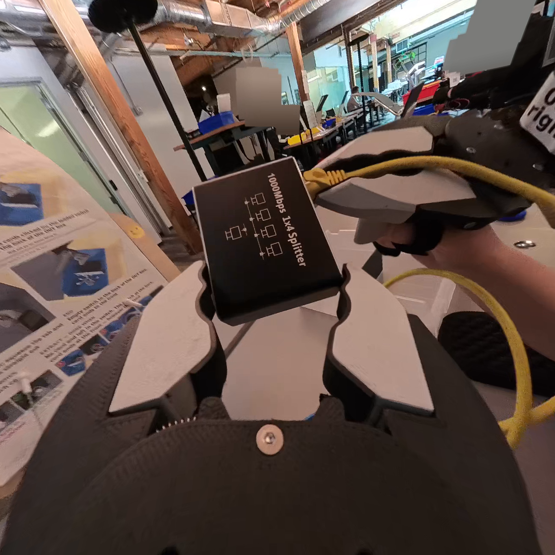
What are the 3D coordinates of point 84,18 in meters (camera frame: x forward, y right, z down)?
(2.386, -1.980, -2.652)

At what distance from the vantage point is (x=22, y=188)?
1.061 feet

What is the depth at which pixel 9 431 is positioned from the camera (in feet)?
0.849

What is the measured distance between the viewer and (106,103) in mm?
2298

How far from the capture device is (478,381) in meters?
0.321

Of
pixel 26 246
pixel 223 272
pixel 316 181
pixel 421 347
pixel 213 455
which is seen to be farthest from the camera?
pixel 26 246

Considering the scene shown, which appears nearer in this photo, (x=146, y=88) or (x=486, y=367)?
(x=486, y=367)

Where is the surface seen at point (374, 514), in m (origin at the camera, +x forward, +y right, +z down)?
(0.040, 0.017, 0.041)

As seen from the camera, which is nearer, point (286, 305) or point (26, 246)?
point (286, 305)

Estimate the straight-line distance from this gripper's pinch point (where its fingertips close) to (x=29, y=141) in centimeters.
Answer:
543.6

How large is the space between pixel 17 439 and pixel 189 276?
34.3cm

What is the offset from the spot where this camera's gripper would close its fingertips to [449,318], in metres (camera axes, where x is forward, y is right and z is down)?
(0.250, 0.292, 0.078)

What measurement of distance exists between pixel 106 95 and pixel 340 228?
2.819 meters

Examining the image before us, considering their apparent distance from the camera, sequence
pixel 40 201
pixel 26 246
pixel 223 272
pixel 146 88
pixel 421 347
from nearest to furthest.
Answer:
1. pixel 421 347
2. pixel 223 272
3. pixel 26 246
4. pixel 40 201
5. pixel 146 88

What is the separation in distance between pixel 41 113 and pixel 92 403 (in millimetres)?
4819

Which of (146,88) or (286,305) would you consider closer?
(286,305)

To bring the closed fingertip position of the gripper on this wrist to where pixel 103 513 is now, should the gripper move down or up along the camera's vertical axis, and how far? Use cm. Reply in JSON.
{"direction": "down", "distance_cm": 5.0}

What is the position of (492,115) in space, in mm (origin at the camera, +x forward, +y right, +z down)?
(1537, 1423, -1072)

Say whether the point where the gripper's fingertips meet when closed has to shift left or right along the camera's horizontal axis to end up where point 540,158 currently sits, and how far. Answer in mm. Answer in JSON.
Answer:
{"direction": "right", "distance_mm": 170}

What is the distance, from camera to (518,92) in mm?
1372

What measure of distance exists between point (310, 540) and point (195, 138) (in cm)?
278.1

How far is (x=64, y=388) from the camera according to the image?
296 millimetres

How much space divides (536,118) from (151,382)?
0.836 ft

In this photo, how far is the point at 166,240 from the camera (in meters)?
4.297

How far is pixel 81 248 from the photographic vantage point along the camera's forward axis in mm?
343

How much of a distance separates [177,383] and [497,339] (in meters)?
0.454

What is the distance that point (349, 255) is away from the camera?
60.9cm
